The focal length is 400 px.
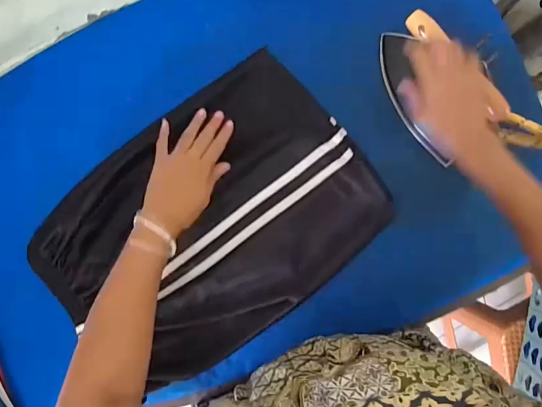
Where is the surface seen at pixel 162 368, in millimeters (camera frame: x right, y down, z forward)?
(-142, 219, 489)

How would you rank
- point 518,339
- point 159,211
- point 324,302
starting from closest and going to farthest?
point 159,211 < point 324,302 < point 518,339

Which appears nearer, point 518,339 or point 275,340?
point 275,340

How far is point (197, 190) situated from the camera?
1.535 ft

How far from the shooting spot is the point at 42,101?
54.0 centimetres

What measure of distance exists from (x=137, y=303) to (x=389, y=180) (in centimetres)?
35.9

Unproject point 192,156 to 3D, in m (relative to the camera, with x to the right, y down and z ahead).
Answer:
(-0.096, -0.057, 0.486)

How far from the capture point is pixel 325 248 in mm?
523

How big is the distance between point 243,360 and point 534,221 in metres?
0.41

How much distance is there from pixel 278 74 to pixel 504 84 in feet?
1.12

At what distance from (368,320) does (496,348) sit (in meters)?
0.56

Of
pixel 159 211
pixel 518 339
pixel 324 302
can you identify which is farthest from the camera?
pixel 518 339

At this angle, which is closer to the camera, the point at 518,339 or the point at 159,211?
the point at 159,211

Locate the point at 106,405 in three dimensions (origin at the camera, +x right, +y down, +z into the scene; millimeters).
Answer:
(-128, 161, 271)

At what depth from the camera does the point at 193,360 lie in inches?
19.56

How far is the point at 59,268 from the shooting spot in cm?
50.2

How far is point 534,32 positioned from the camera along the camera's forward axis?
95.9 cm

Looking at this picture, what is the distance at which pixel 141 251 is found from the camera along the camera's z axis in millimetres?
384

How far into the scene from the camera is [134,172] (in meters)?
0.51

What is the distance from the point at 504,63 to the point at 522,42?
688mm

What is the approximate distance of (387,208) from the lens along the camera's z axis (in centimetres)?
53.2

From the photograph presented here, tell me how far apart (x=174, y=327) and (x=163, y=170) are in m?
0.21

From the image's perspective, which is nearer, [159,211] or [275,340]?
[159,211]
